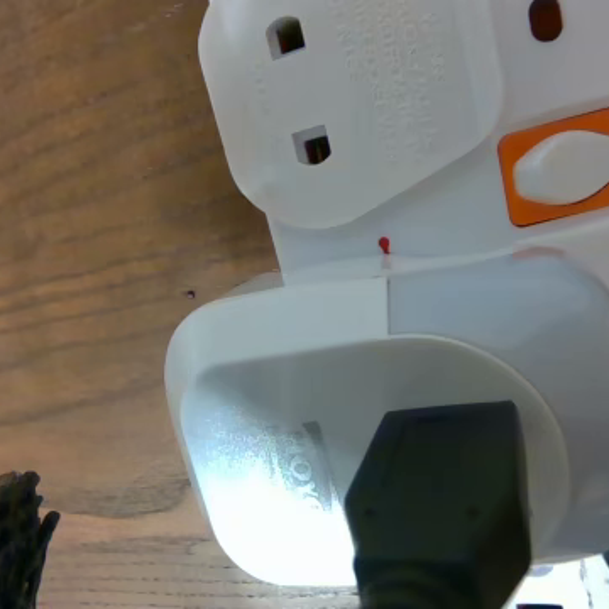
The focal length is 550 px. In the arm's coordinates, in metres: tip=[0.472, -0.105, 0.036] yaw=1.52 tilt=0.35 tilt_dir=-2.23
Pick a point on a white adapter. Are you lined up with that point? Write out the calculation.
White adapter: at (428, 119)
Where the gripper would land: (289, 503)
Offset right in the picture ≈ 0.019 m
Offset up in the picture ≈ 0.064 m
Picture right, in the arm's axes = (cos(yaw), sin(yaw)) = (cos(1.52), sin(1.52)) = (0.051, 0.999)
Picture up, in the arm's axes = (-sin(yaw), cos(yaw)) = (-0.999, 0.051)
Move = offset right * picture right + offset up * picture up = 0.019 * (0.051, 0.999) + 0.064 * (-0.999, 0.051) = (-0.063, 0.022) m
Target = tip + move = (0.472, -0.105) + (-0.063, 0.022) = (0.409, -0.083) m
Length of the move = sqrt((-0.063)^2 + 0.022^2) = 0.067 m
Lined up (within 0.02 m)? 0.067 >= 0.02, so no
